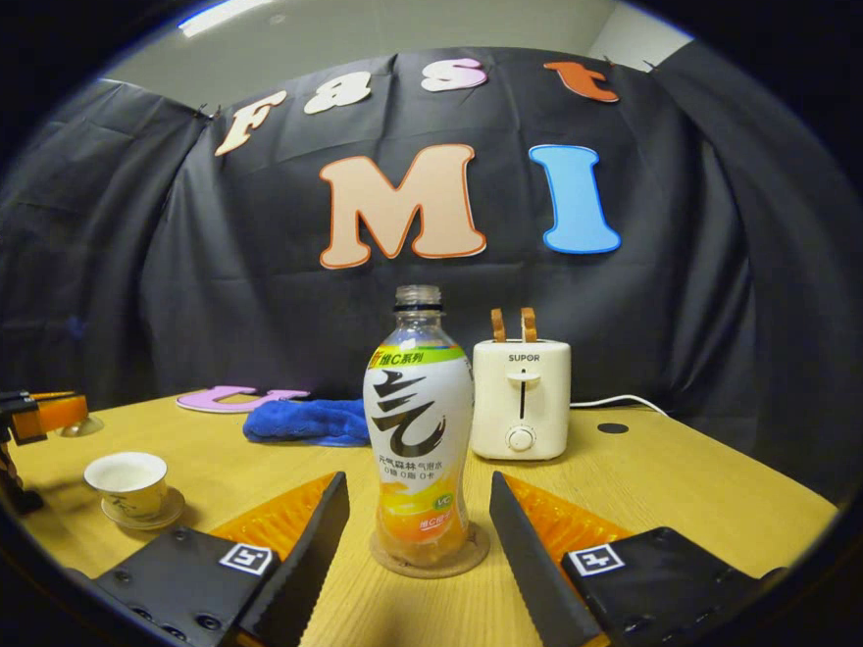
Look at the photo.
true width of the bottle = 5 centimetres
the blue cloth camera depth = 45 centimetres
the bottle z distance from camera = 15 centimetres
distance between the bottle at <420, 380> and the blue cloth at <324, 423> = 35 centimetres
